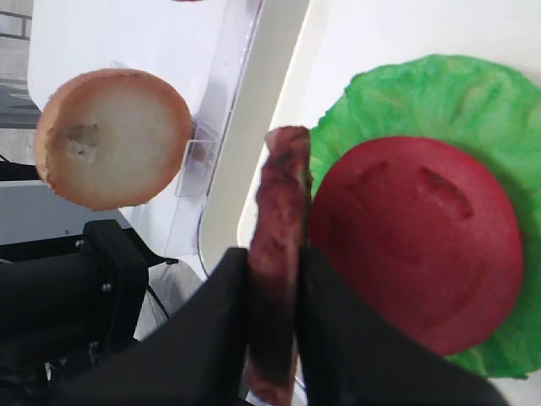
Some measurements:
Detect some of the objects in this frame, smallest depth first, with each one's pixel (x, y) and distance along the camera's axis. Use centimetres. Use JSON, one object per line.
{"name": "green lettuce leaf", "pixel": [489, 111], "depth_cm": 13.6}
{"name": "red tomato slice", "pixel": [423, 232], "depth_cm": 14.4}
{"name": "white tray", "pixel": [339, 40], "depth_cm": 20.4}
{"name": "brown bread bun", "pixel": [107, 139], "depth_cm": 25.0}
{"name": "clear plastic container", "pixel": [240, 19], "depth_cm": 26.0}

